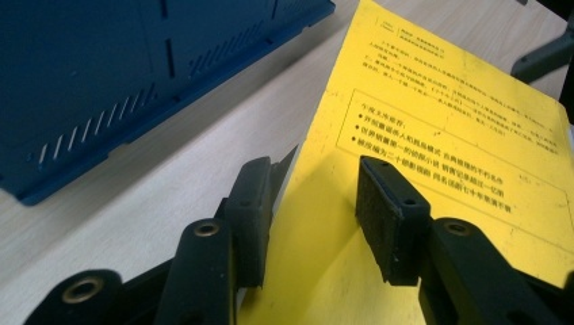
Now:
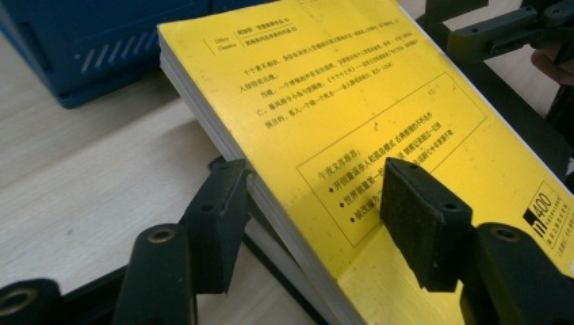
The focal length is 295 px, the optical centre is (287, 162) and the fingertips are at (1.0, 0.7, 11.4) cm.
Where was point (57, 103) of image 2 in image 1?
[17, 203]
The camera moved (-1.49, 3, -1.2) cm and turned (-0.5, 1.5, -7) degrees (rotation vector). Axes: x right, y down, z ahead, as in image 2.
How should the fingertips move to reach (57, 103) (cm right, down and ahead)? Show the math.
In image 1: (17, 203)
Lens distortion: small
With the camera's turn undone = (17, 203) rotated by (0.5, -1.5, 7) degrees = (0, 167)
Parallax in y = 167 - 103 = 64 px
Pixels from centre = 167 - 162 = 5 px
Depth = (focal length * move down - pixels from centre * move ahead) / parallax = (295 * 3 - 5 * (-1.2)) / 64 = (885 - (-6)) / 64 = 891 / 64 = 13.9 cm
Right of the camera ≈ -11.0 cm
Down from the camera ≈ -2.8 cm
From the fingertips = (right, down, depth) - fingertips = (-11.0, -2.8, 13.9) - (1.0, 0.7, 11.4) = (-12.0, -3.5, 2.5) cm
If I closed now, would that point be between the fingertips? no
